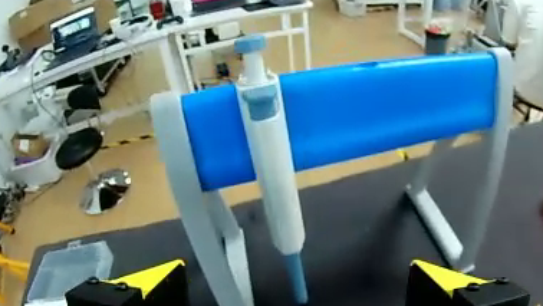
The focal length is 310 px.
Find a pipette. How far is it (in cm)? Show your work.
Location: (273, 168)
Edge pixels: (256, 173), (294, 166)
Span in the image = √((294 − 256)² + (173 − 166)²) = 39 px
Actual span ≈ 2.4 cm
Distance = focal length × actual span ÷ span in the image = 310 × 2.4 ÷ 39 = 19.1 cm
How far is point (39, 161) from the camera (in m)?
1.513
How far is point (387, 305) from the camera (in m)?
0.325
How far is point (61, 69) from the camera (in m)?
1.287
